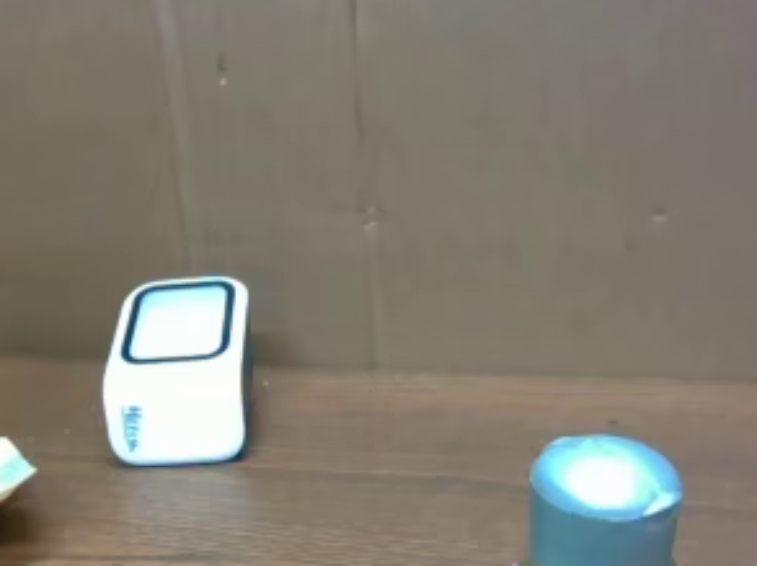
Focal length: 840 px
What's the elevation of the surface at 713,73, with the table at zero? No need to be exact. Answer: Its height is 20 cm.
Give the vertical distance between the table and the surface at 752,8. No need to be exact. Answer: It's 23 cm up.
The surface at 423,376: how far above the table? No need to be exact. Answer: Its height is 0 cm.
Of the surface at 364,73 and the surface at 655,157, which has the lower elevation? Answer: The surface at 655,157 is lower.
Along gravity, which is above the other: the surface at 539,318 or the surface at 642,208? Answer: The surface at 642,208 is higher.
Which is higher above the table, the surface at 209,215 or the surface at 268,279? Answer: It's the surface at 209,215.
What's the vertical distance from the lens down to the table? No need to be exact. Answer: The camera is at 26 cm.
